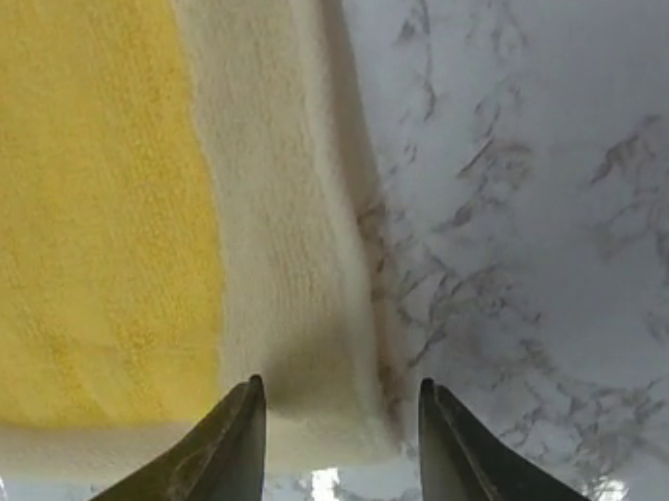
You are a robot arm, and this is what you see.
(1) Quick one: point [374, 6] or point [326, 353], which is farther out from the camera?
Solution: Looks like point [326, 353].
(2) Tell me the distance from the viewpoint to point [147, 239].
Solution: Roughly 158 millimeters from the viewpoint.
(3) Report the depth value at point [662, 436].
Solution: Its depth is about 139 millimeters.
